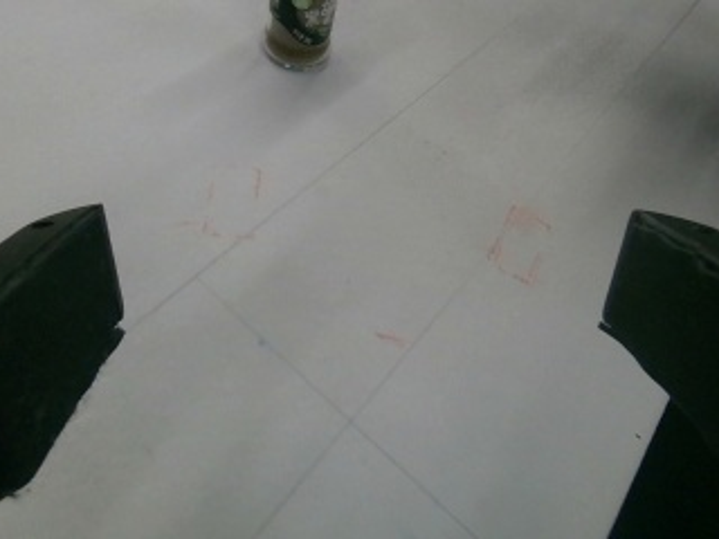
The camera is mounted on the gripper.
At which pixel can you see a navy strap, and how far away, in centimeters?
Not found.
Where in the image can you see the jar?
x=299, y=34
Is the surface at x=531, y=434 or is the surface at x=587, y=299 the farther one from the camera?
surface at x=587, y=299
